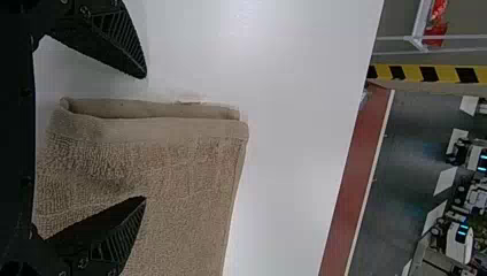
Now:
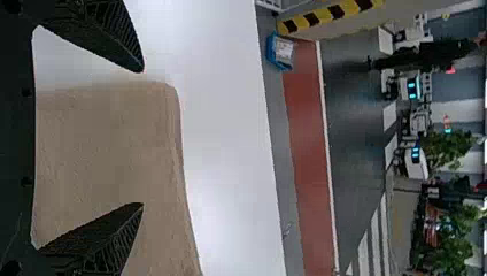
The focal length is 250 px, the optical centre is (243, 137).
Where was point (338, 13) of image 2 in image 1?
[430, 76]
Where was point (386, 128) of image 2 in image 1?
[437, 191]
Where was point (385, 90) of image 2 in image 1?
[450, 152]
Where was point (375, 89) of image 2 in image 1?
[439, 149]
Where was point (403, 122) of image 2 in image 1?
[459, 190]
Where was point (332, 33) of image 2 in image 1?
[413, 89]
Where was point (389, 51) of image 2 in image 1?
[471, 110]
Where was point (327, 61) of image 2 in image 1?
[397, 112]
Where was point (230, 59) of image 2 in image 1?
[306, 197]
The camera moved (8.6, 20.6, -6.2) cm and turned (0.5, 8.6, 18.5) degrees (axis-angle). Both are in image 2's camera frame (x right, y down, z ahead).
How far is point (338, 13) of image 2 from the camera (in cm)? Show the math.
In image 1: (430, 76)
Lens distortion: small
Without the rotation = (430, 76) rotated by (-0.5, -8.6, -18.5) degrees = (352, 38)
Disparity in y = 38 - 13 = 25 px
Pixels from centre = 38 - 137 = -99 px
Depth = (focal length · move down - pixels from centre · move ahead) / disparity = (250 · 20.6 - (-99) · (-6.2)) / 25 = (5150 - 613.8) / 25 = 4536.2 / 25 = 181.4 cm
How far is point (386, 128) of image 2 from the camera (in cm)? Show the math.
In image 1: (437, 191)
Lens distortion: small
Without the rotation = (437, 191) rotated by (-0.5, -8.6, -18.5) degrees = (390, 135)
Disparity in y = 135 - 128 = 7 px, too small to triangulate
Depth by eye ≈ 609.6 cm
